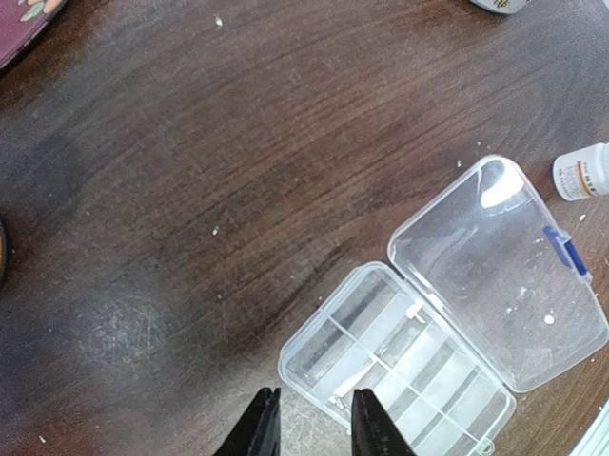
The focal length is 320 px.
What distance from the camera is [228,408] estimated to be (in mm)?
132

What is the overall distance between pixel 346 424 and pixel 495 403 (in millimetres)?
91

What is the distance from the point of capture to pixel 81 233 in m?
0.124

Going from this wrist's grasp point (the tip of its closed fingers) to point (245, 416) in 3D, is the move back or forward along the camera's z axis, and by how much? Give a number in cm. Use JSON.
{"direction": "back", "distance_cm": 2.0}

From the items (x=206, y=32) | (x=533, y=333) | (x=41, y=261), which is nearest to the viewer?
(x=41, y=261)

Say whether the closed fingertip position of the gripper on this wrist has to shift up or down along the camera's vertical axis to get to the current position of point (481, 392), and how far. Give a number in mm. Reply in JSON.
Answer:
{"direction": "down", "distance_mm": 34}

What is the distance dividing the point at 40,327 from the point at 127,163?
0.311ft

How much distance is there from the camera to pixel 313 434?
13.8cm

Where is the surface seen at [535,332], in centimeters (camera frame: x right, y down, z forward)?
(13.9, 6.0, 16.2)

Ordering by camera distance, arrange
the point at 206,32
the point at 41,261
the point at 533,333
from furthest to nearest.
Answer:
the point at 533,333, the point at 206,32, the point at 41,261

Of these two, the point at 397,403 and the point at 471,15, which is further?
the point at 471,15

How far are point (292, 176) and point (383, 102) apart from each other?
64 mm

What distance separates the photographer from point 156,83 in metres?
0.134

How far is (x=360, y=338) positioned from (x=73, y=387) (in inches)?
5.76

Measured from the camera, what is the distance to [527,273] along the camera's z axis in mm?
162

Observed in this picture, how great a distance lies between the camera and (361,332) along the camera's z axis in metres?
0.142

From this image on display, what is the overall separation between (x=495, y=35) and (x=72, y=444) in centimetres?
37.3

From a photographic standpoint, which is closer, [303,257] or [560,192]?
[303,257]

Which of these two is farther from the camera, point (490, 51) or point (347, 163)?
point (490, 51)

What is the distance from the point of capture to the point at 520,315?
160mm

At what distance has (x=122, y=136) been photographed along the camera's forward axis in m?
0.130

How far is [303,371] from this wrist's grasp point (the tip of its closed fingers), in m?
0.046

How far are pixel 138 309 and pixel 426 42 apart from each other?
0.215 metres

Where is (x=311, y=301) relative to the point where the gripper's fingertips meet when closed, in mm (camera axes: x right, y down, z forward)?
(-2, -24, 49)

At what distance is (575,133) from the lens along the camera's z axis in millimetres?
185

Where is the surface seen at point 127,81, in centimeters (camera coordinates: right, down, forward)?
(-9.4, -7.9, 13.1)

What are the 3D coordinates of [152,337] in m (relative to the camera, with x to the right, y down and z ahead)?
(-0.072, 0.045, 0.128)
